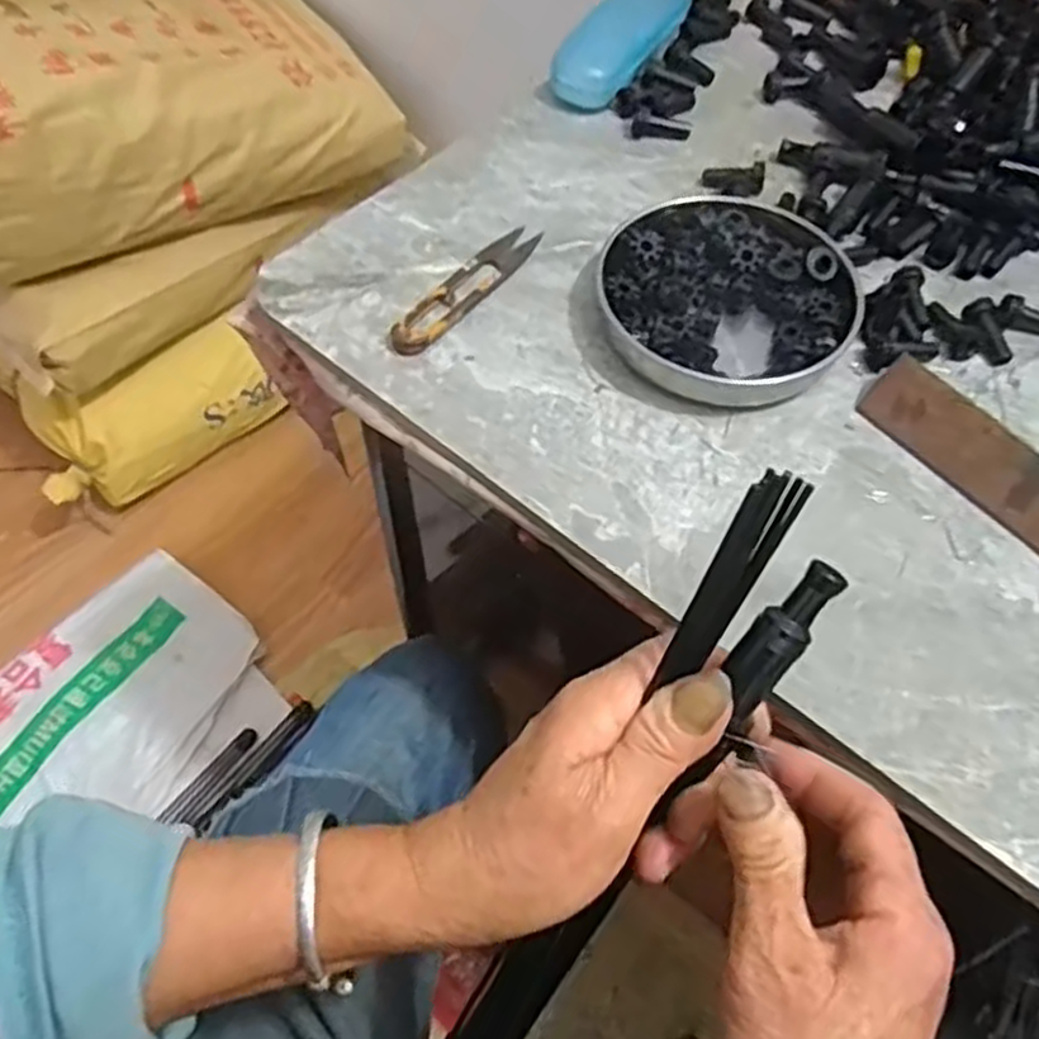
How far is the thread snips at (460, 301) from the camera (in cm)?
49.8
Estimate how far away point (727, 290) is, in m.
0.472
